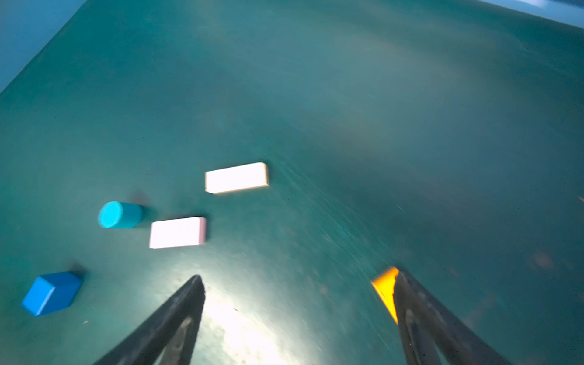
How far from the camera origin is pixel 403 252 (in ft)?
0.724

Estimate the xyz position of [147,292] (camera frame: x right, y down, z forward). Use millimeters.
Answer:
(-177, 140, 245)

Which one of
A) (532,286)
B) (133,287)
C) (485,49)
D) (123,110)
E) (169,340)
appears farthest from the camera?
(123,110)

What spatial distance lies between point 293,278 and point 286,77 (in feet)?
0.826

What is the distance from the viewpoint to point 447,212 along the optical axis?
0.225 m

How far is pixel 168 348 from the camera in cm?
7.8

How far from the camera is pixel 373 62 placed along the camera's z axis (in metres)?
0.289

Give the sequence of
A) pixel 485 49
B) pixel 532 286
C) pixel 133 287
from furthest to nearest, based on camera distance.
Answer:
pixel 485 49 → pixel 133 287 → pixel 532 286

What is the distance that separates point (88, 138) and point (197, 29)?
240 mm

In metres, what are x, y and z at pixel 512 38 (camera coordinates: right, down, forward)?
(0.289, -0.159, 0.269)

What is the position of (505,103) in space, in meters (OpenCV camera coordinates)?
(0.256, -0.072, 0.248)

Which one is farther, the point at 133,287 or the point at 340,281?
the point at 133,287

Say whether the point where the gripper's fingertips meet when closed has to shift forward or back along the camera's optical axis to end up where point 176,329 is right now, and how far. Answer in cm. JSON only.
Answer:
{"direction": "back", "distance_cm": 1.9}

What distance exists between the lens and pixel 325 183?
0.825 feet

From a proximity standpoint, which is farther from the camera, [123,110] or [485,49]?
[123,110]

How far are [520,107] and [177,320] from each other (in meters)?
0.376

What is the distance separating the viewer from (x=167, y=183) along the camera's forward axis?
0.281 m

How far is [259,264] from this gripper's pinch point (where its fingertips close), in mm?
157

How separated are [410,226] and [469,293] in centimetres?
7.6

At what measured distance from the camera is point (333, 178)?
0.827 ft

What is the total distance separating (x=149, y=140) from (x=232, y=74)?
15.5 centimetres

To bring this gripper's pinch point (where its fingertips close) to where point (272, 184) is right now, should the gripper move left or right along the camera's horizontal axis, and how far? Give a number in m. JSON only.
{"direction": "left", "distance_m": 0.027}

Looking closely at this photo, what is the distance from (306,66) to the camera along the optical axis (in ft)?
0.991

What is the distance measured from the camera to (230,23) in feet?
1.134

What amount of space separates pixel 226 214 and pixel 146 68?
0.281 m

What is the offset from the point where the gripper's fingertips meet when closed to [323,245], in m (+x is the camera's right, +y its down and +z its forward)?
(0.034, 0.032, 0.139)
